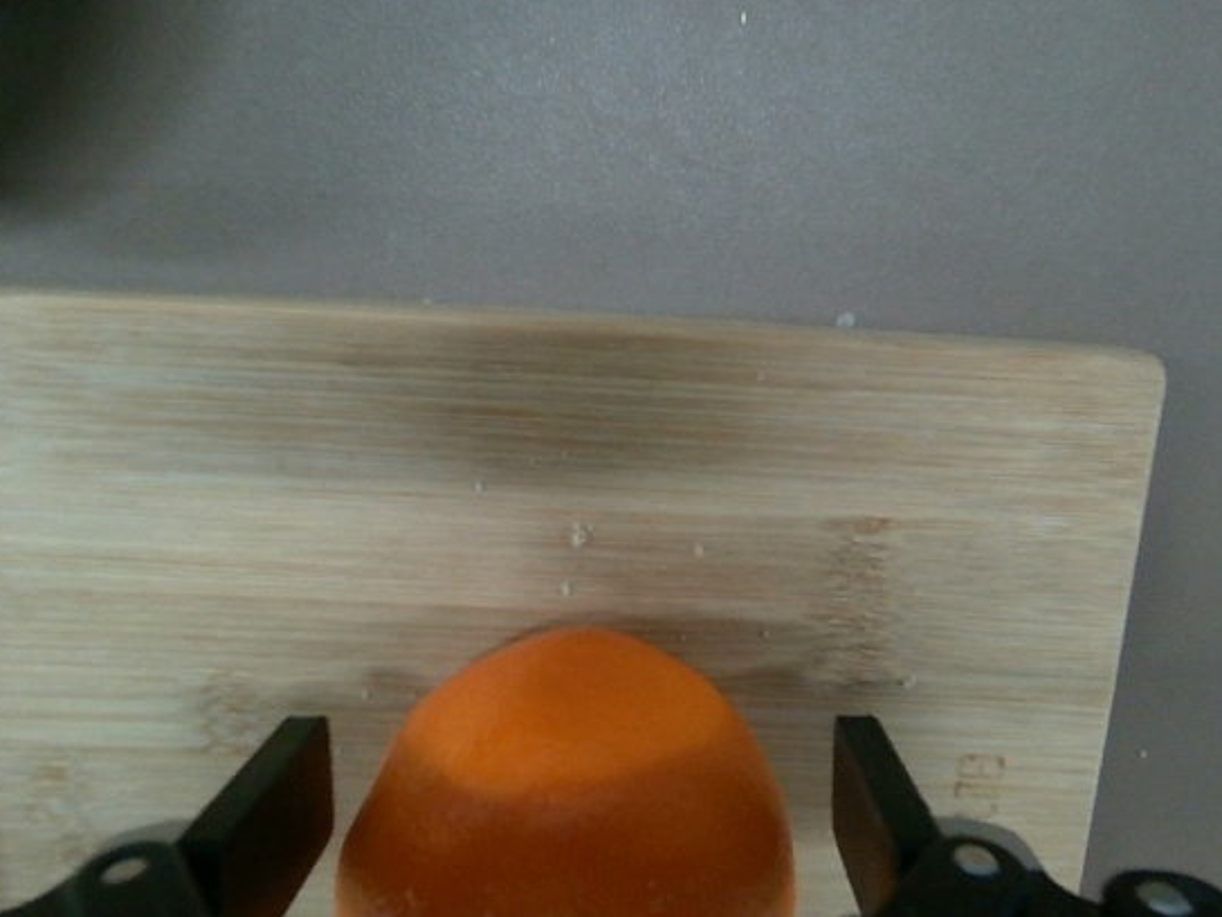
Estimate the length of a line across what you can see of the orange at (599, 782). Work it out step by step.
True size ≈ 6.4 cm
Edge pixels: (376, 782), (773, 782)
Size in the image = 773 − 376 = 397 px
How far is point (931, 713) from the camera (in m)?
0.177
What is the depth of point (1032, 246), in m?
0.176
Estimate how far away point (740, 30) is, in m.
0.167
